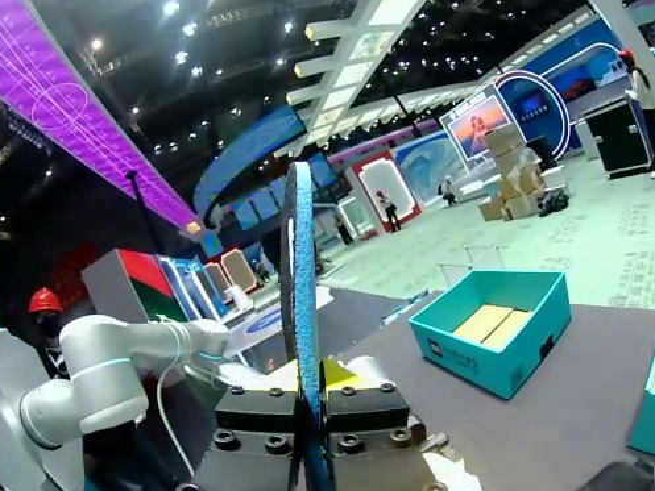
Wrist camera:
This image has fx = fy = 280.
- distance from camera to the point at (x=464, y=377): 1.9 feet.
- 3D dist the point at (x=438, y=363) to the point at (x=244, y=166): 26.3 feet.
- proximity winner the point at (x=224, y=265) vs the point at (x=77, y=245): The point at (x=77, y=245).
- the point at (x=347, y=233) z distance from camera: 28.1 feet.
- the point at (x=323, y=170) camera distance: 28.3 feet.
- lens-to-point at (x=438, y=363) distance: 2.3 feet.
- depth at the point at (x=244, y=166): 25.4 feet.
